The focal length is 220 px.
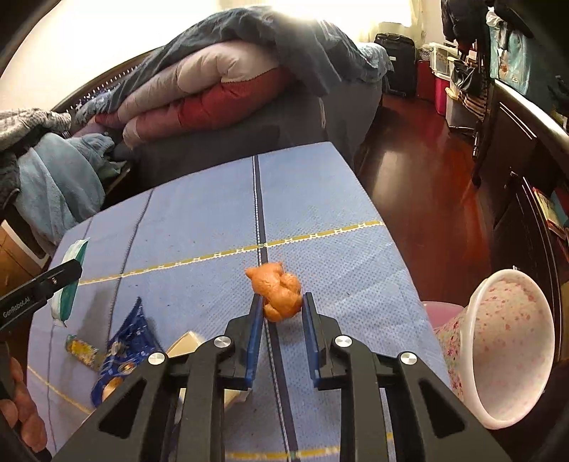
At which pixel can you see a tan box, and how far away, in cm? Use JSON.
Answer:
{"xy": [185, 345], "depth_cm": 11.6}

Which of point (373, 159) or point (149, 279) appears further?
point (373, 159)

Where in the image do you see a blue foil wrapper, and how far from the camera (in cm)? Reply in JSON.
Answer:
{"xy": [125, 345], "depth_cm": 11.0}

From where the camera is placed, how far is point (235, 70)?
0.761ft

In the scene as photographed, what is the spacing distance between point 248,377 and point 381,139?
147.2cm

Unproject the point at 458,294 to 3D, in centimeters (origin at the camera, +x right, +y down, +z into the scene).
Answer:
(61.8, 17.2, 55.4)

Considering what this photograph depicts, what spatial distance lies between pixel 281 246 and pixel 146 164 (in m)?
0.63

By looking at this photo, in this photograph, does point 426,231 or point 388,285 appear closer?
point 388,285

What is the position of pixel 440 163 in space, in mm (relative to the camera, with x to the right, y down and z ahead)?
(933, -476, 961)

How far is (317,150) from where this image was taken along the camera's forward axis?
10.15 inches

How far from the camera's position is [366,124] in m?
0.88

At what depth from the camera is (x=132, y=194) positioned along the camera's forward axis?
61.5 centimetres

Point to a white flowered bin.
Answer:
[512,352]

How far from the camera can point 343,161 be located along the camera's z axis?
0.23m

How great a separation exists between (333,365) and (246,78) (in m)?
0.34

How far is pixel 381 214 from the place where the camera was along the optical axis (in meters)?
0.82

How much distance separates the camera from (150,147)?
1.609ft

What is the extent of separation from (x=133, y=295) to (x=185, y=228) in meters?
0.09

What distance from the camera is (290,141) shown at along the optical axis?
0.34 meters

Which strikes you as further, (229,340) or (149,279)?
(149,279)
